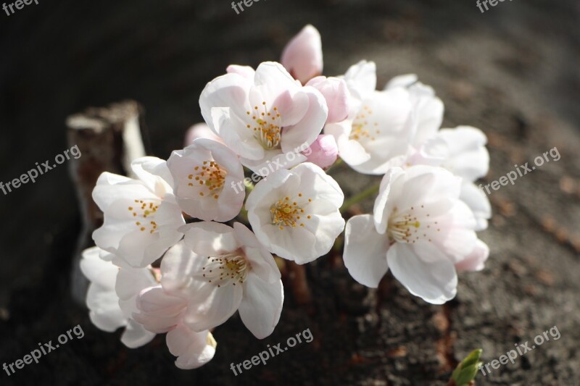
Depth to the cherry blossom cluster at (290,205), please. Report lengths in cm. Roughly 18.8 cm.
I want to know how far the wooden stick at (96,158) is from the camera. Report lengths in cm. Roughly 24.6 cm.
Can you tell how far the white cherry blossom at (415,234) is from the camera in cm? Roughly 20.1 cm.
